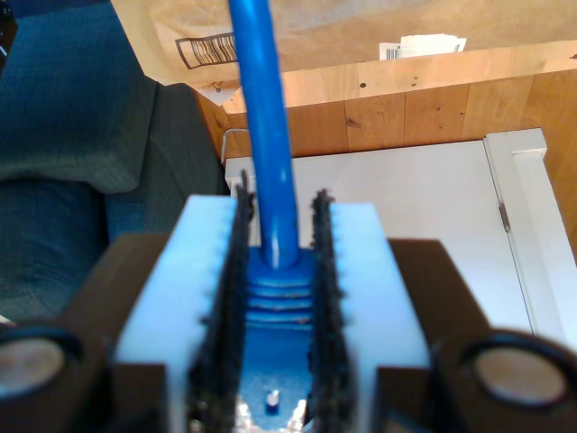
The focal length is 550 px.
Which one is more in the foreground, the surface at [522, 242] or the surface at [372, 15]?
the surface at [372, 15]
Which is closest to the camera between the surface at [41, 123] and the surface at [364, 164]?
the surface at [41, 123]
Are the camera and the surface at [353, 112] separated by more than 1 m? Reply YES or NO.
YES
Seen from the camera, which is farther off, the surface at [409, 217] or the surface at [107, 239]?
the surface at [409, 217]
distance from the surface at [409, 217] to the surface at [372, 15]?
~1.61 m
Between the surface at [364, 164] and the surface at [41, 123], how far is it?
~1.35 m
